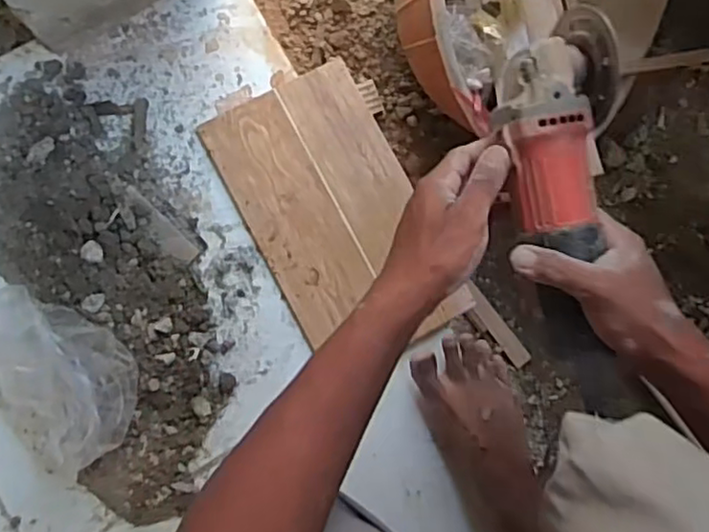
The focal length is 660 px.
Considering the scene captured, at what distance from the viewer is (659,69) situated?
93.9 cm

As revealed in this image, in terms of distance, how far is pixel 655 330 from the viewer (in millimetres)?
463

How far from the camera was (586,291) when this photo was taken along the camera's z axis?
46.1 cm

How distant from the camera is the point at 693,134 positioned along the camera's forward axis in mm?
956

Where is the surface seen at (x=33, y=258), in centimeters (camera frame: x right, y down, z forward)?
(-33.3, -0.9, 68.0)

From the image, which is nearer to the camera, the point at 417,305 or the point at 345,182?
the point at 417,305

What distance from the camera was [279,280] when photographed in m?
0.730

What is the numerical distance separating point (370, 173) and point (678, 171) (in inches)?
19.98

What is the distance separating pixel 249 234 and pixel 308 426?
13.66 inches

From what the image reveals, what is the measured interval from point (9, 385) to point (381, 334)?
1.368 feet

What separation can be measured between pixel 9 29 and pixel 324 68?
0.359 metres

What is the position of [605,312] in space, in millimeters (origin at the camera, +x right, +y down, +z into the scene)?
(175, 31, 466)

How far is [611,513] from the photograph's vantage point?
1.080 feet

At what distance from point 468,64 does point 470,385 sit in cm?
38.6

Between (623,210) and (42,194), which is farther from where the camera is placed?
(623,210)

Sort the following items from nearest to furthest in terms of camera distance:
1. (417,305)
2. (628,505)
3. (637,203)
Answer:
(628,505) < (417,305) < (637,203)

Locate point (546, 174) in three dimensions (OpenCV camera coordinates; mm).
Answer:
(143, -68, 488)

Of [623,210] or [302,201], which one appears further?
[623,210]

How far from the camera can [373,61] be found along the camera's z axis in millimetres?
926

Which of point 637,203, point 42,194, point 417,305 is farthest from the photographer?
point 637,203

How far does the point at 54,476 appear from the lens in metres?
0.694

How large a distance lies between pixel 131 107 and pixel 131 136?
0.033 metres

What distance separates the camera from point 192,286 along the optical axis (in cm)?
71.2
